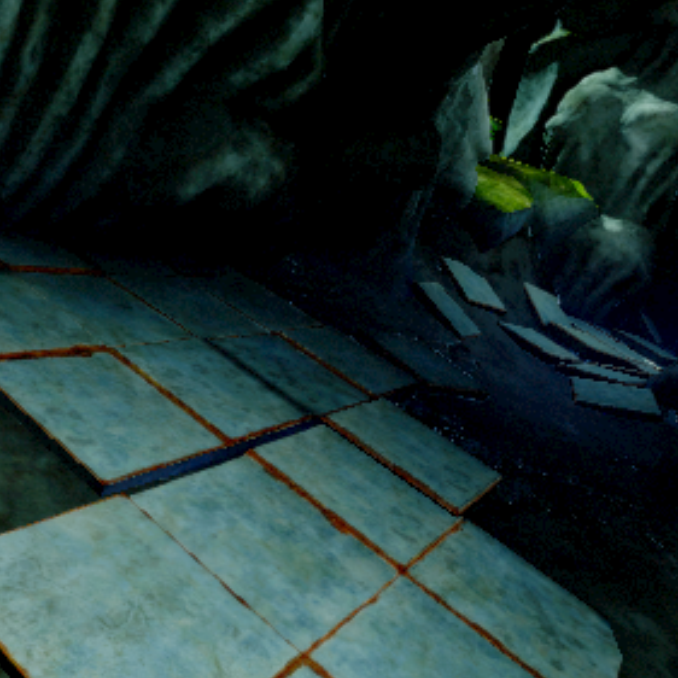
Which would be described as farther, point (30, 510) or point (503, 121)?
point (503, 121)

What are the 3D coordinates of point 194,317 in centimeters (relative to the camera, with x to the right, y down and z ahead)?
(-89, -13, 457)

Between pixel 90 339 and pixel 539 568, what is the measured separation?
232 centimetres

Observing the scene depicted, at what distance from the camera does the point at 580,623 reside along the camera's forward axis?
3352 millimetres

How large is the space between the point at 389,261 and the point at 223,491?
5.91m

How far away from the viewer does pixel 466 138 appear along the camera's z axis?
32.7 ft

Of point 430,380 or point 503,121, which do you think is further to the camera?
point 503,121

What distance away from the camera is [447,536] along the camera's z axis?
3.50 meters

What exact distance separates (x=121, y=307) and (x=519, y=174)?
9063mm

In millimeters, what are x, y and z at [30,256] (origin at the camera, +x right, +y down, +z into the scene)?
(-1739, -464, 4088)

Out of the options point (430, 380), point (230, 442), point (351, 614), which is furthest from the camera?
point (430, 380)

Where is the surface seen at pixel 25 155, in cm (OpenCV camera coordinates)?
(-162, -95, 375)

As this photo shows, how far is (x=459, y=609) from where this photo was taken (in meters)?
2.98

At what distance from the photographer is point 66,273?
4.22 m

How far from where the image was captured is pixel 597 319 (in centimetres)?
1274

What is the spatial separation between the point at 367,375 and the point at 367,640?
2599 millimetres

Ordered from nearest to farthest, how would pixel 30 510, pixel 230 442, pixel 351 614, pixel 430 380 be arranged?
pixel 30 510 → pixel 351 614 → pixel 230 442 → pixel 430 380

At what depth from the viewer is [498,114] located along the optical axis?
52.3 feet

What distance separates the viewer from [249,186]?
163 inches

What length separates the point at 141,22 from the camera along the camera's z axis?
12.1 feet

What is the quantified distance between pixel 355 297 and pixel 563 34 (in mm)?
8573

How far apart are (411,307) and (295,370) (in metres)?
4.04
